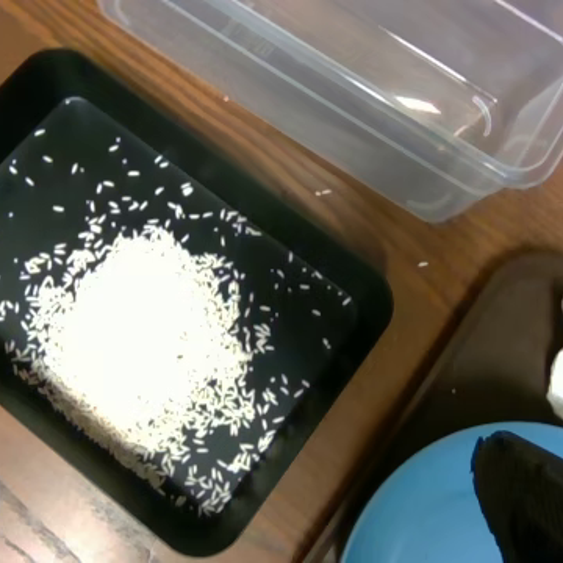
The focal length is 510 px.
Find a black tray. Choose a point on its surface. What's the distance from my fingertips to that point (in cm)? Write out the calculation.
Where the fingertips would meet: at (227, 462), depth ≈ 9.5 cm
Black tray: at (60, 96), depth ≈ 34.2 cm
Ahead = object depth - fingertip depth = 34.2 - 9.5 = 24.7 cm
Right of the fingertips ≈ -11.6 cm
Down from the fingertips ≈ -16.0 cm
Total distance = √(ahead² + right² + down²) = √(24.7² + (-11.6)² + (-16.0)²) = 31.6 cm
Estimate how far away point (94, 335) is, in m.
0.315
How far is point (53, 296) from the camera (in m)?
0.319
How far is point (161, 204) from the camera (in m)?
0.335
